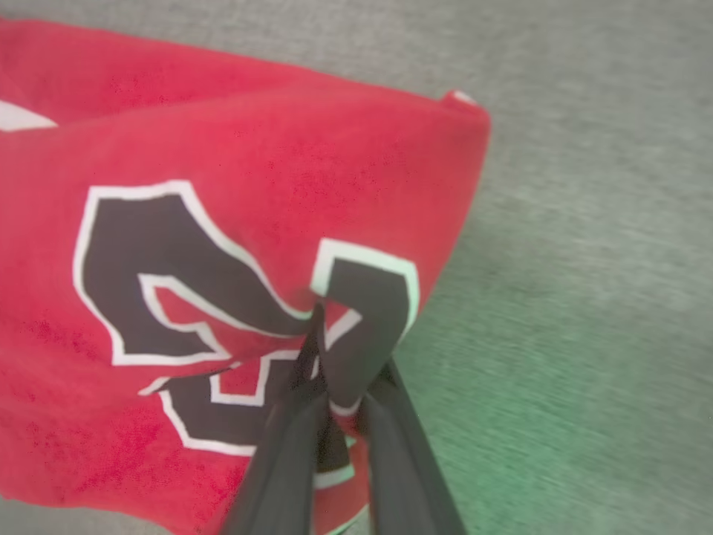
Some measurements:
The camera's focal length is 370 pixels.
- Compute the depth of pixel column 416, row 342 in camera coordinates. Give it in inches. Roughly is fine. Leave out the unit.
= 4
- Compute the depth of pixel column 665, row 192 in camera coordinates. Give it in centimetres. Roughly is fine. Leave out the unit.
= 10
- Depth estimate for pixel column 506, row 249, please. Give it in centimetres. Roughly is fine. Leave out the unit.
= 10
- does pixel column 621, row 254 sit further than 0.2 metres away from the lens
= nope
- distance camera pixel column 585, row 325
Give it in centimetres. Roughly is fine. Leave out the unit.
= 10
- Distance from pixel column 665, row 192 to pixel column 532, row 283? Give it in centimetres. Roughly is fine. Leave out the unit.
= 4
